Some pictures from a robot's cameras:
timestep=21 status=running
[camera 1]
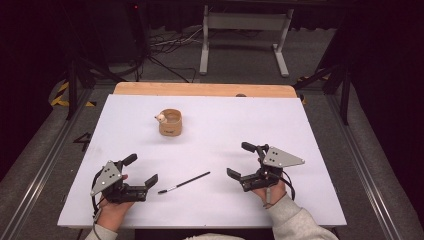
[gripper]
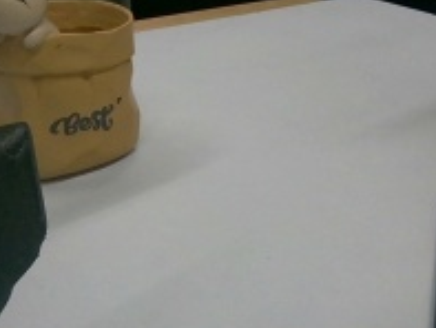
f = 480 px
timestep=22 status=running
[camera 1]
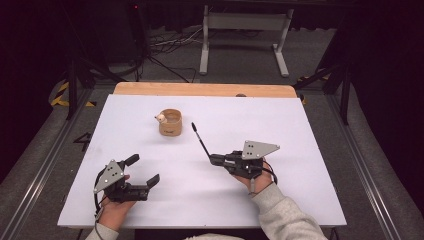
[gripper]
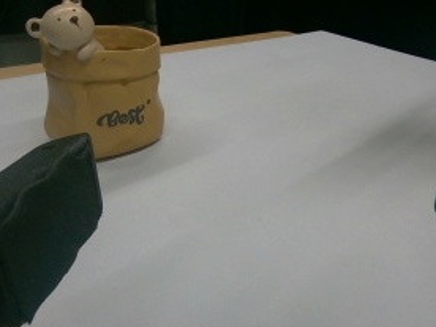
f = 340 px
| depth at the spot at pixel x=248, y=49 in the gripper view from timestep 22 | 53.2 cm |
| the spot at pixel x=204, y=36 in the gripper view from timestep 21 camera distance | 49.1 cm |
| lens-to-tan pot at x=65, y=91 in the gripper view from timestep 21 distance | 23.4 cm |
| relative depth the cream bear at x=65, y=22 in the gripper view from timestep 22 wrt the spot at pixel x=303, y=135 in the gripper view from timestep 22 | -10.9 cm |
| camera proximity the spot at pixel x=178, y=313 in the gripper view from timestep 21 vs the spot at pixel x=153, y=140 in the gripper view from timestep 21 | the spot at pixel x=178, y=313 in the gripper view from timestep 21 |
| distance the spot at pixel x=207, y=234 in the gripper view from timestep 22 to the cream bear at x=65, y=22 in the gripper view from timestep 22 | 14.0 cm |
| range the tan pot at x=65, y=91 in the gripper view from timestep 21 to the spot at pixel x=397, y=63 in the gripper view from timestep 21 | 33.3 cm |
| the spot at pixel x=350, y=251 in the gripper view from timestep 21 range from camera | 21.9 cm |
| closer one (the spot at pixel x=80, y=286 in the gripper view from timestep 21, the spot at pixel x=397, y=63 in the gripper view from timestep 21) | the spot at pixel x=80, y=286 in the gripper view from timestep 21 |
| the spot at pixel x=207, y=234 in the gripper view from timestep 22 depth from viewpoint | 19.4 cm |
